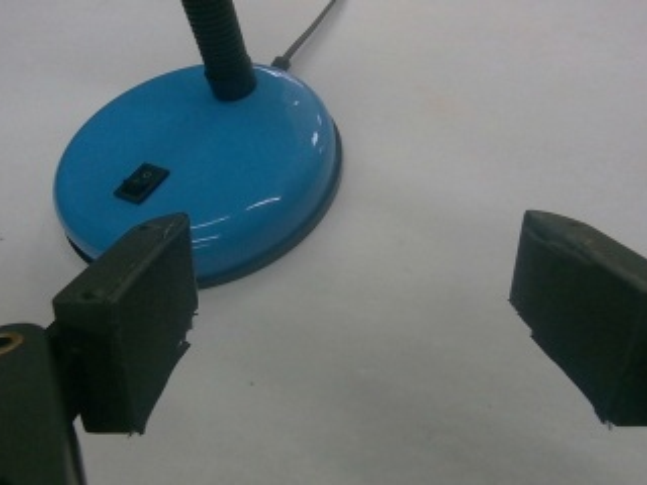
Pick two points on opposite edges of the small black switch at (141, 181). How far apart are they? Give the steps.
Actual size ≈ 2.0 cm
Edge pixels: (125, 198), (157, 167)
Size in the image = √((157 - 125)² + (198 - 167)²) = 45 px
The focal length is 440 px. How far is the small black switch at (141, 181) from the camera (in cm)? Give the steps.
Distance = focal length × actual size / size in the image = 440 × 2.0 / 45 = 19.6 cm
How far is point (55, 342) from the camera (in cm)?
6.8
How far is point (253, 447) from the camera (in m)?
0.146
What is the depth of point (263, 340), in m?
0.169
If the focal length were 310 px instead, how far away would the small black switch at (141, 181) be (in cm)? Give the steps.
Distance = focal length × actual size / size in the image = 310 × 2.0 / 45 = 13.8 cm
